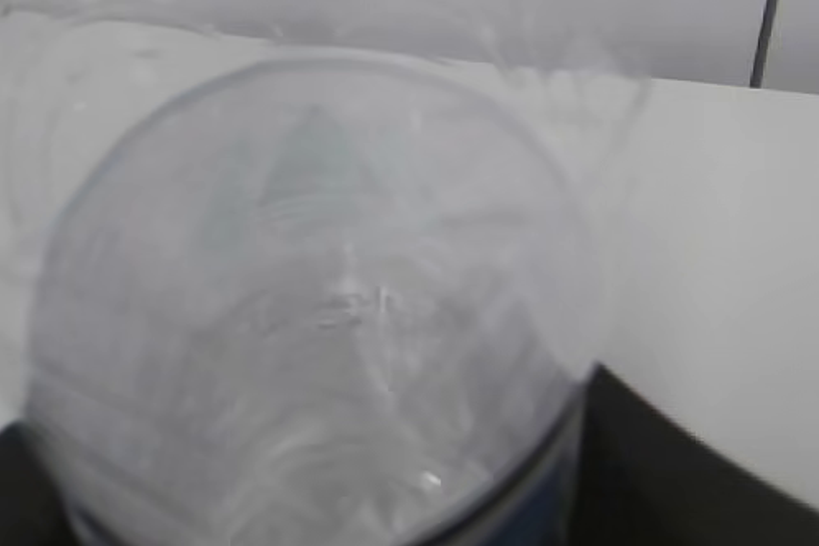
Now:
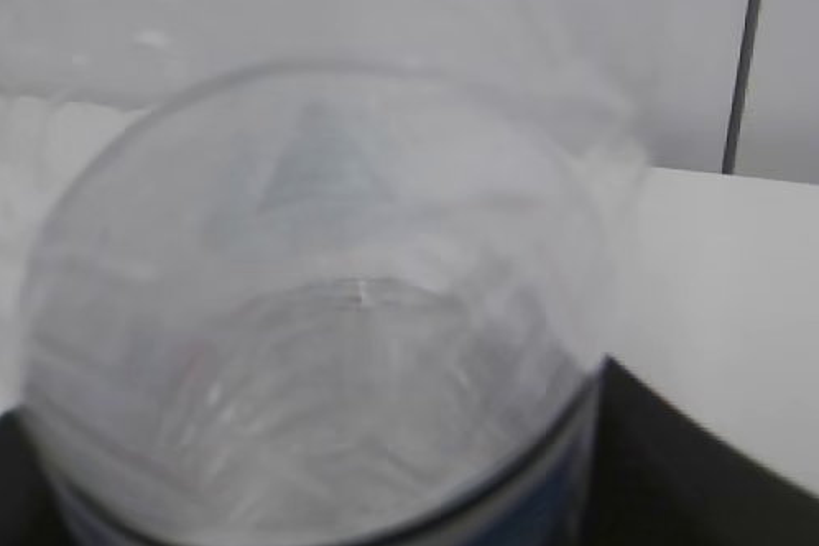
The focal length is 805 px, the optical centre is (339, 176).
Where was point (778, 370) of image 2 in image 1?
[788, 260]
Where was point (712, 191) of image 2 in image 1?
[738, 107]
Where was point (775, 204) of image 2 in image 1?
[795, 119]
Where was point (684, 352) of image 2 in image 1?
[705, 245]
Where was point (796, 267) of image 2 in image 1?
[811, 173]
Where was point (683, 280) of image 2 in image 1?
[706, 184]
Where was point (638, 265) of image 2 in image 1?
[666, 172]
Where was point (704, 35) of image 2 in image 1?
out of view
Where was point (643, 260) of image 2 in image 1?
[671, 168]
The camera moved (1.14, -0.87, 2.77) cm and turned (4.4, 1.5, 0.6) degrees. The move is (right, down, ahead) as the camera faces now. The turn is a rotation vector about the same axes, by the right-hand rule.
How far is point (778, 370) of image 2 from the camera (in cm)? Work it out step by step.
In image 1: (788, 260)
Lens distortion: small
Without the rotation = (788, 260) rotated by (-4.4, -1.5, -0.6) degrees = (767, 317)
Parallax in y = 317 - 370 = -53 px
Pixels from centre = 317 - 176 = 141 px
Depth = (focal length · move down - pixels from centre · move ahead) / parallax = (805 · (-0.87) - 141 · 2.77) / (-53) = (-700.35 - 390.57) / (-53) = -1090.92 / (-53) = 20.6 cm
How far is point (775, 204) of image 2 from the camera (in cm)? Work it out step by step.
In image 1: (795, 119)
Lens distortion: small
Without the rotation = (795, 119) rotated by (-4.4, -1.5, -0.6) degrees = (766, 177)
Parallax in y = 177 - 204 = -27 px
Pixels from centre = 177 - 176 = 1 px
Depth = (focal length · move down - pixels from centre · move ahead) / parallax = (805 · (-0.87) - 1 · 2.77) / (-27) = (-700.35 - 2.77) / (-27) = -703.12 / (-27) = 26.0 cm
